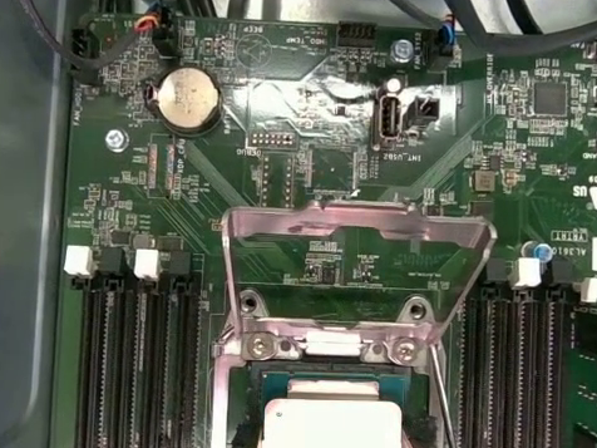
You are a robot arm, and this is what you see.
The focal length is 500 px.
* **depth reading for the socket near column 332, row 344 (centimetres):** 15.7
* **depth reading for point column 539, row 301 (centimetres):** 16.0
* **depth reading for point column 472, row 5 (centimetres):** 14.0
* **depth reading for point column 246, row 299 (centimetres):** 16.4
* **depth reading for point column 290, row 426 (centimetres):** 14.8
* **depth reading for point column 450, row 320 (centimetres):** 16.4
* **point column 213, row 321 camera depth (centimetres):** 16.2
* **depth of point column 450, row 358 (centimetres):** 16.3
